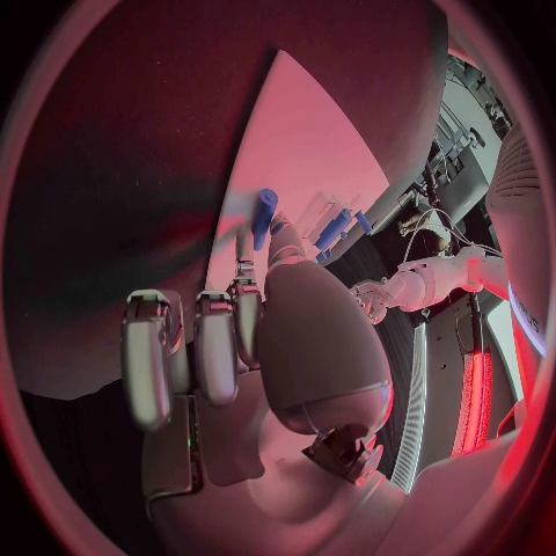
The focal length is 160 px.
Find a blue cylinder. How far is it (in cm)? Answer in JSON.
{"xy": [341, 222], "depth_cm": 18.7}
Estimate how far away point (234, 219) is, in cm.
11.9
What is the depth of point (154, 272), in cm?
10.5
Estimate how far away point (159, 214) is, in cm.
7.7
